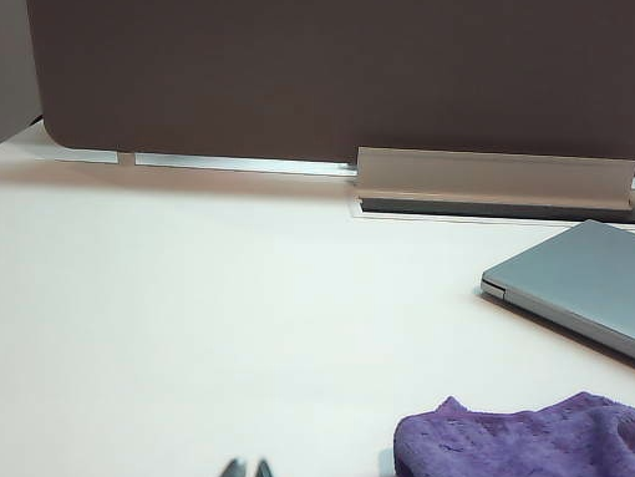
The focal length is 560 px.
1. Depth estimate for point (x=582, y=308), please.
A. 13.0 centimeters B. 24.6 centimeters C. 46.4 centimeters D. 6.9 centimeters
C.
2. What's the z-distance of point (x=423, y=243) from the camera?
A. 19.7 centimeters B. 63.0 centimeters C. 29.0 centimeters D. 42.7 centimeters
B.
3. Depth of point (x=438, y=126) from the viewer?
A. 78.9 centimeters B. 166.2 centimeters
A.
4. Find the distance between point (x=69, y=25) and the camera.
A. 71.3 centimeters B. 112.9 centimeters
A.
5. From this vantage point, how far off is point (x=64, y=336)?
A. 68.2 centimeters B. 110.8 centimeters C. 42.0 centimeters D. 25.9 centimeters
C.
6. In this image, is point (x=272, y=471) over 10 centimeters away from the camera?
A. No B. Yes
B.
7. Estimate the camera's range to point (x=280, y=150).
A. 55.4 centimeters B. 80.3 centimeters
B.
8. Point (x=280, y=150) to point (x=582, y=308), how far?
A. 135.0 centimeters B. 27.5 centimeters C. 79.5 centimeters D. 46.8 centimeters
D.
